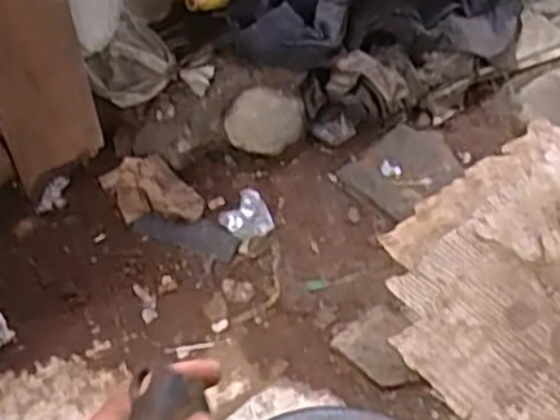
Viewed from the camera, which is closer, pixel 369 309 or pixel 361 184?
pixel 369 309

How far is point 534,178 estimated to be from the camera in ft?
3.46

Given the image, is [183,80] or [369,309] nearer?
[369,309]

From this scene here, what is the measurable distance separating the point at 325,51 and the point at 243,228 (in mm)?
261

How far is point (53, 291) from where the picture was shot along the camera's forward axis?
0.98m

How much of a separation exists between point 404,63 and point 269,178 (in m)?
0.25

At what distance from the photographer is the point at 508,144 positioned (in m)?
1.10

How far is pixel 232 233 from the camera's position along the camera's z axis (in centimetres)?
102.5

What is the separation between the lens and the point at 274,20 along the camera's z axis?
1.04 metres

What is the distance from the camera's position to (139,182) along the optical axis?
100.9cm

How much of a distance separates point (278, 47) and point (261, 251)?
267mm

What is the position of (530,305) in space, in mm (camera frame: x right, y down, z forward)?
(293, 112, 941)

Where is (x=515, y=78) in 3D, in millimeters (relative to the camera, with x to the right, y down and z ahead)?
(349, -196, 1188)

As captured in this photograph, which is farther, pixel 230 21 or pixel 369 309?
pixel 230 21

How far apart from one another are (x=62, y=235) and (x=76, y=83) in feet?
0.68

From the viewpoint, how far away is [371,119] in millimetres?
1091

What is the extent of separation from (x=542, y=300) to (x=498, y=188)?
6.83 inches

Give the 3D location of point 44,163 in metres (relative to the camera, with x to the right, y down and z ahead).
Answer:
(-0.302, -0.060, 1.004)

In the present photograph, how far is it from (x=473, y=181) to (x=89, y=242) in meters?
0.51

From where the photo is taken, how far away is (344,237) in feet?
3.36

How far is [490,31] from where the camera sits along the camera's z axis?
114.8cm
